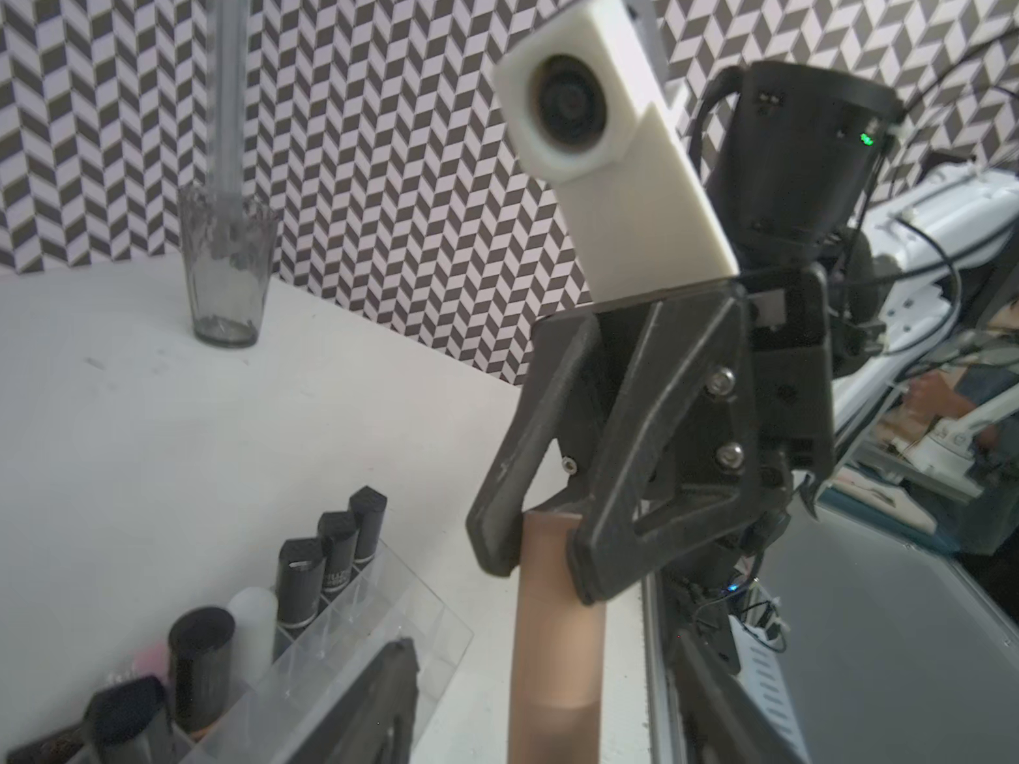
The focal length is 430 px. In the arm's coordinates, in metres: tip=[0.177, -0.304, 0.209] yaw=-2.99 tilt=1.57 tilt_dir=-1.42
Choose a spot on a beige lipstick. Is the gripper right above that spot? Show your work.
Beige lipstick: pixel (554, 631)
Where the gripper would land: (528, 650)
Error right in the image ≈ 0.004 m
Error up in the image ≈ 0.001 m
Image right, in the arm's axes = (cos(yaw), sin(yaw)) = (cos(-2.99), sin(-2.99)) = (-0.989, -0.151)
Image up, in the arm's axes = (-sin(yaw), cos(yaw)) = (0.151, -0.989)
Move = error right × image right + error up × image up = 0.004 × (-0.989, -0.151) + 0.001 × (0.151, -0.989) = (-0.004, -0.002) m
New position = tip + move = (0.177, -0.304) + (-0.004, -0.002) = (0.173, -0.306) m
Distance to move = √((-0.004)² + (-0.002)²) = 0.004 m
Lined up (within 0.02 m)? 0.004 < 0.02, so yes
